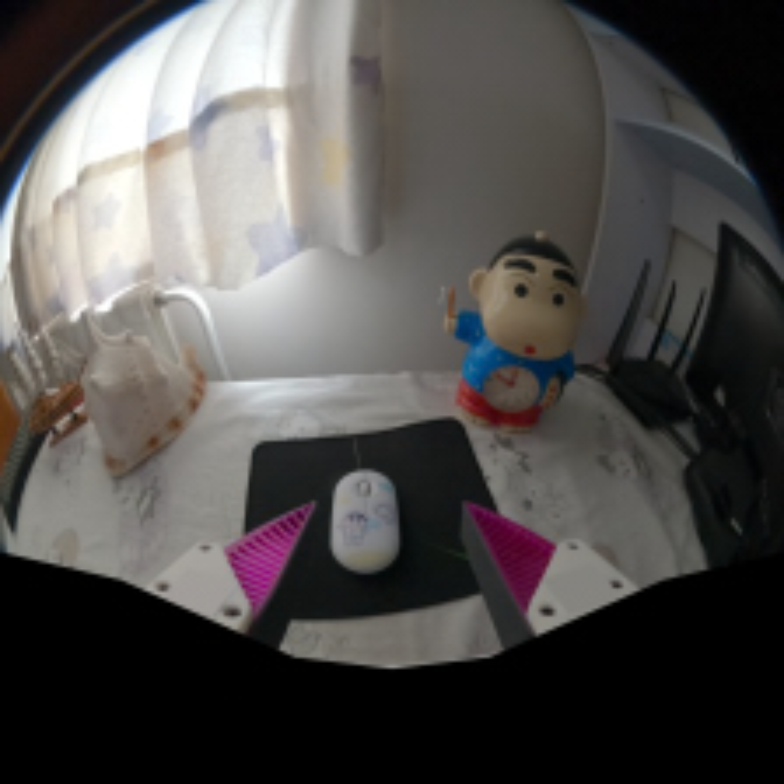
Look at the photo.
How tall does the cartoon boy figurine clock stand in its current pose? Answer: Around 0.214 m
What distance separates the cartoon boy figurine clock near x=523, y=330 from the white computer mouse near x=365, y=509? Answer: Around 0.214 m
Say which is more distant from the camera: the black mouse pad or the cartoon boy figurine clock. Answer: The black mouse pad
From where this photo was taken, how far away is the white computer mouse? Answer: Around 0.255 m
